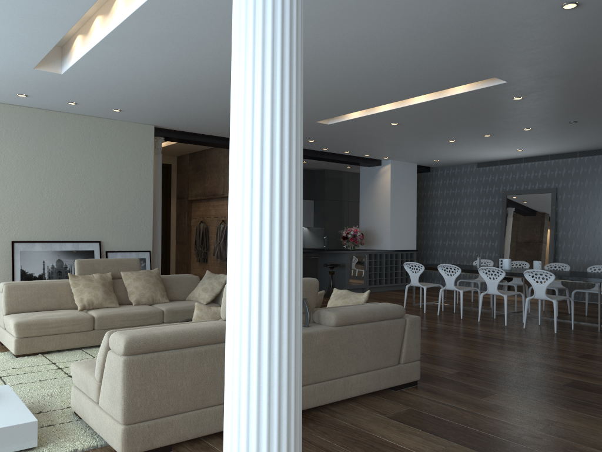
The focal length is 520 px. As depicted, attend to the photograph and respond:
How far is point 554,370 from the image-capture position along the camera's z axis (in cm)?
498

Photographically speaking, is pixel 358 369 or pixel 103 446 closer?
pixel 103 446

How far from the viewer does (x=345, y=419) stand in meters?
3.60

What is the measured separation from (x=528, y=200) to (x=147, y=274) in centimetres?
832

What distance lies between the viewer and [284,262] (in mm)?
1131

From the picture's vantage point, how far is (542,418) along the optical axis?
3.66 meters

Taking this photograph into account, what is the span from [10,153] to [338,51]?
4861 mm

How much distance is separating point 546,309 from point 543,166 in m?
3.35

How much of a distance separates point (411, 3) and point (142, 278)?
14.5 feet

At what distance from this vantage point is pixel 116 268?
6472mm

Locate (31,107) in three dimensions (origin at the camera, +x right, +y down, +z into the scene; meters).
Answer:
(-3.75, -1.64, 7.25)

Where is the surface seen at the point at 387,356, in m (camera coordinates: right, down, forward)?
(0.69, 1.04, 4.17)

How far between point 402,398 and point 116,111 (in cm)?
562

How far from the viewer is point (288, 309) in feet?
3.72

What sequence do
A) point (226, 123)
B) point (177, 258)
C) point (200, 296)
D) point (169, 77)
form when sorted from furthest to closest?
1. point (177, 258)
2. point (226, 123)
3. point (200, 296)
4. point (169, 77)

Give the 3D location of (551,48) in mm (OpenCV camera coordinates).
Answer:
(2291, -1623, 4775)

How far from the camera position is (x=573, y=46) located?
4723mm

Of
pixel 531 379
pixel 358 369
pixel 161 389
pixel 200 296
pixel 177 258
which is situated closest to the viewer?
pixel 161 389

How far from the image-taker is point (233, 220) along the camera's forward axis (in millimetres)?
1151

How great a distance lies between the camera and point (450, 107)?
700 cm

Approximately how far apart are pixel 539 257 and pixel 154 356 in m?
9.83

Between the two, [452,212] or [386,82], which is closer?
[386,82]
